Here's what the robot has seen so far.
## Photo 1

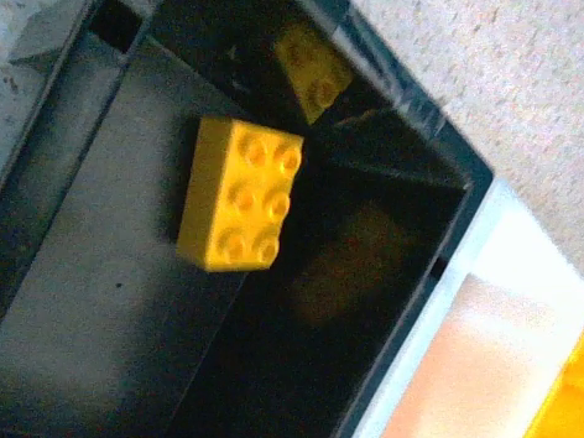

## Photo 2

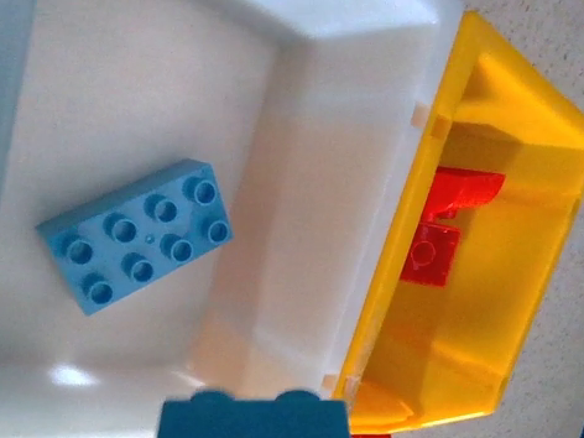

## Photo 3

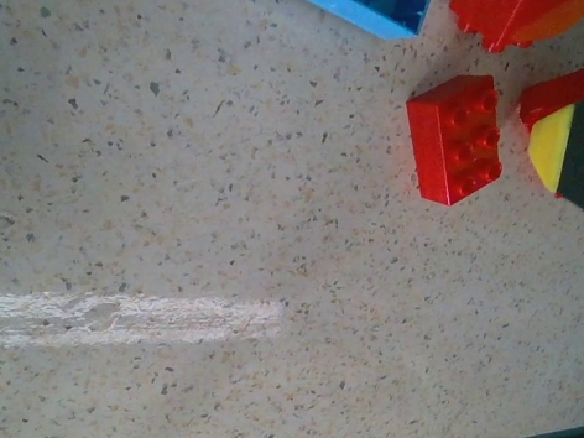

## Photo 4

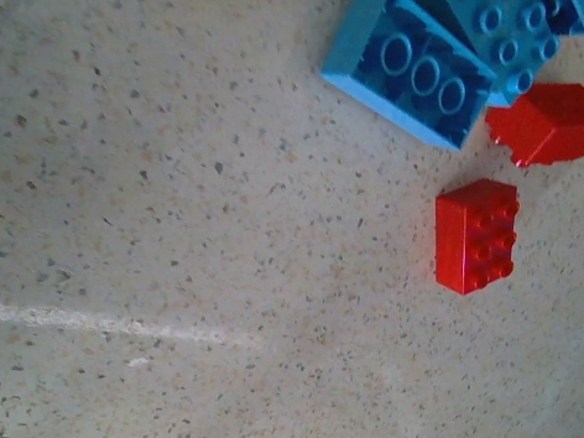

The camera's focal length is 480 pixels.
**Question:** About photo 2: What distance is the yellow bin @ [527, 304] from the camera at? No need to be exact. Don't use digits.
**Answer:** nine inches

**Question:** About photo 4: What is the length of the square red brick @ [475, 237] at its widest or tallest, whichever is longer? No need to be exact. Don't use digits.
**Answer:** two inches

